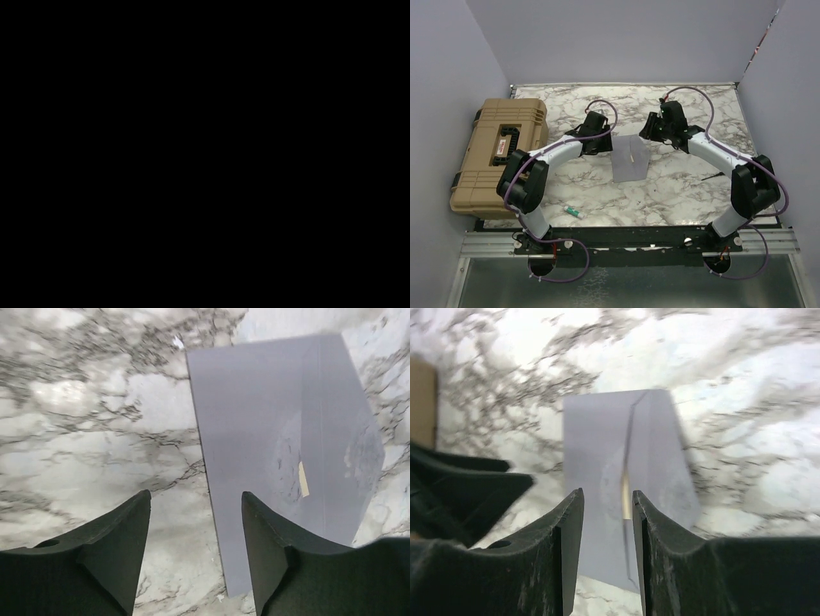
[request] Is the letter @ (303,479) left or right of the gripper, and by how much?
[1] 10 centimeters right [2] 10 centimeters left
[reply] [1] 10 centimeters right
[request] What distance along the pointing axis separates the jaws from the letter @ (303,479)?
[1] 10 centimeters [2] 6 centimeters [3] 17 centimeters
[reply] [2] 6 centimeters
